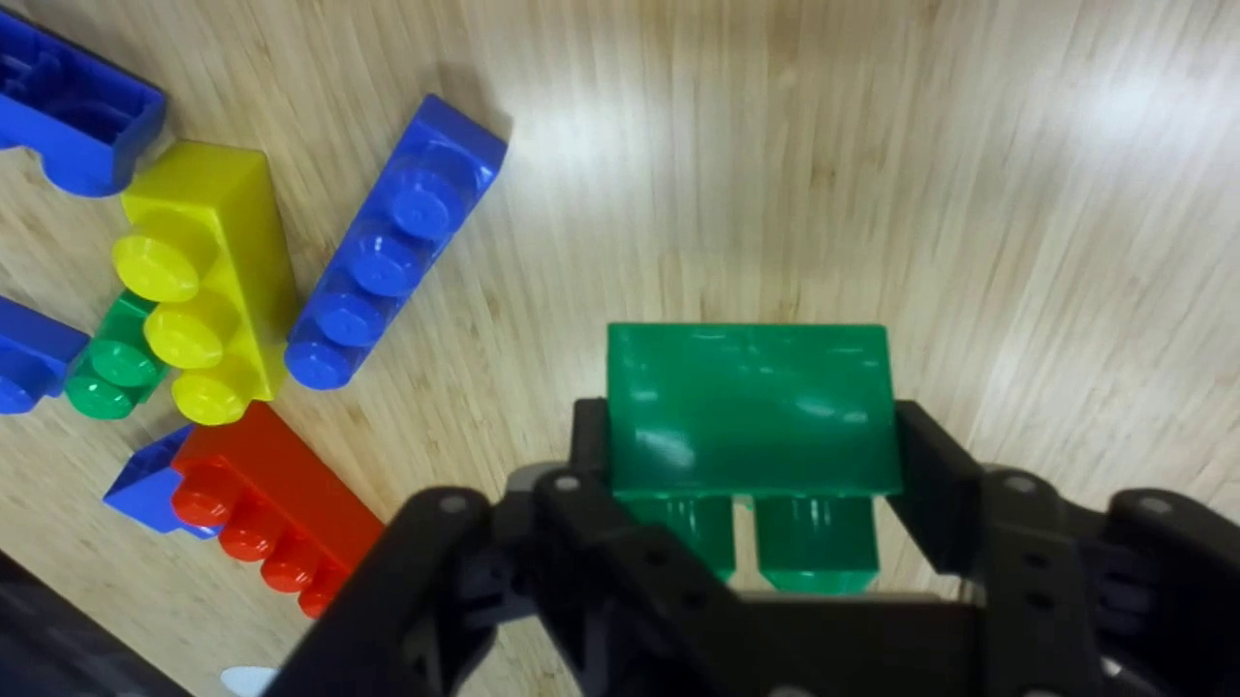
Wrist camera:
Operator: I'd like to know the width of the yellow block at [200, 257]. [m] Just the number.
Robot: 0.059
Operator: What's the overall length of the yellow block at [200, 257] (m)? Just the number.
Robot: 0.105
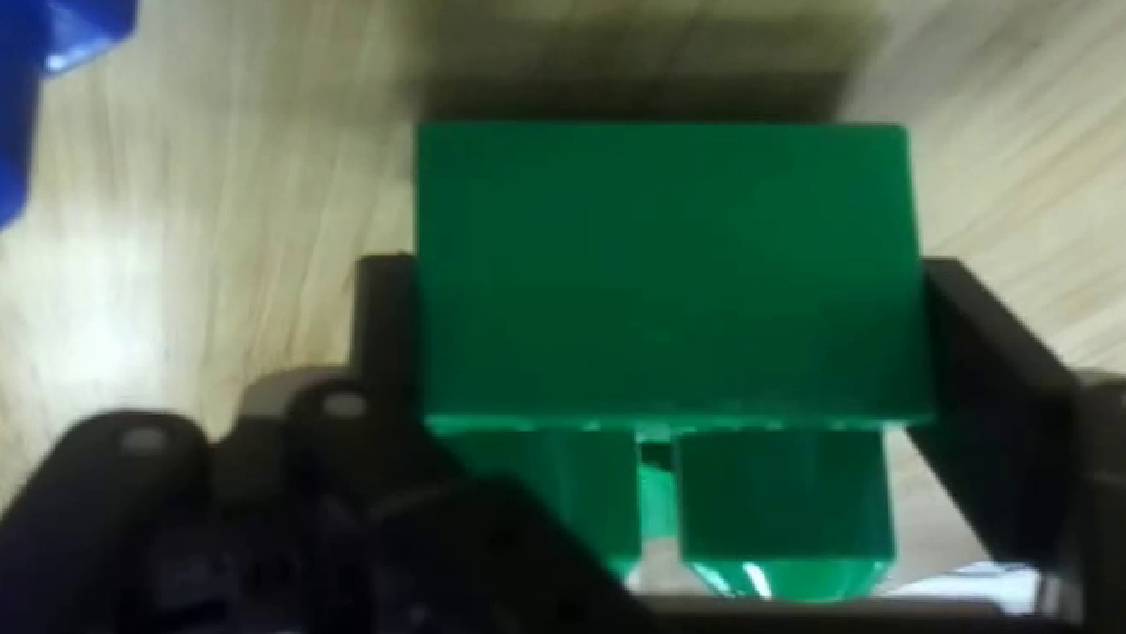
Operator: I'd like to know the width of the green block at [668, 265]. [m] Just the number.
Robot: 0.038
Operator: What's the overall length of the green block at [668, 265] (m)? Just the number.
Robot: 0.061
